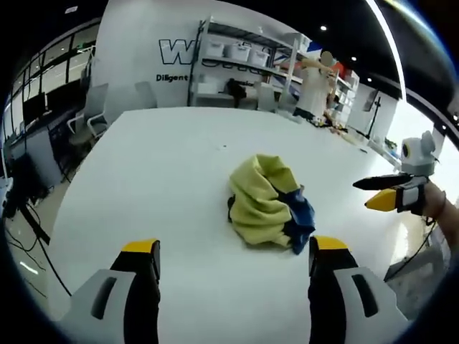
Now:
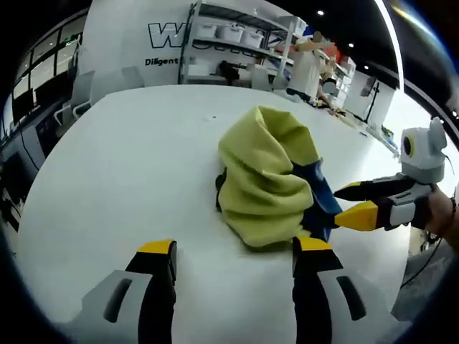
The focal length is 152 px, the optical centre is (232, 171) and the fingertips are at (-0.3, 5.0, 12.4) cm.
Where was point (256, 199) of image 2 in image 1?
[252, 215]
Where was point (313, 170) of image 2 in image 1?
[293, 195]
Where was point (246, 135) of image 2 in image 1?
[247, 176]
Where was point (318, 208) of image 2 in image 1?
[294, 222]
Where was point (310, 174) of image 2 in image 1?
[291, 198]
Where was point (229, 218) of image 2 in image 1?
[237, 226]
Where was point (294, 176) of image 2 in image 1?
[277, 201]
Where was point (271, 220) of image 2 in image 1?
[262, 228]
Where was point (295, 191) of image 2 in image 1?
[277, 211]
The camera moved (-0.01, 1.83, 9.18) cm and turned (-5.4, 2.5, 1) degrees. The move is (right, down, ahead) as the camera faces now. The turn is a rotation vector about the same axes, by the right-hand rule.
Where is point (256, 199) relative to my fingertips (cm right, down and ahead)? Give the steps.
Match in image 1: (252, 215)
Lens distortion: small
Corrected for the turn = (252, 215) rotated by (5.4, -2.5, -1) degrees = (246, 199)
Disparity in x = 246 - 256 = -10 px
Pixels from centre = 246 - 232 = 14 px
Depth = (focal length * move right - pixels from centre * move ahead) / disparity = (152 * (-0.01) - 14 * 9.18) / (-10) = (-1.52 - 128.52) / (-10) = -130.04 / (-10) = 13.0 cm
Right of the camera = (x - centre x) * depth / focal length = (256 - 232) * 13.0 / 152 = 2.1 cm
Down from the camera = (y - centre y) * depth / focal length = (199 - 171) * 13.0 / 152 = 2.4 cm
From the fingertips = (right, down, depth) - fingertips = (2.1, 2.4, 13.0) - (-0.3, 5.0, 12.4) = (2.4, -2.6, 0.6) cm
Would the fingertips close on that exact spot? no
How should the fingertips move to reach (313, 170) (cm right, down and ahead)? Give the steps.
Match in image 1: (293, 195)
Lens distortion: too large to triangulate
Depth ~ 16.1 cm
Right of the camera ~ 9.4 cm
Down from the camera ~ -0.2 cm
From the fingertips = (right, down, depth) - fingertips = (9.4, -0.2, 16.1) - (-0.3, 5.0, 12.4) = (9.7, -5.2, 3.7) cm
Would the fingertips close on that exact spot? no
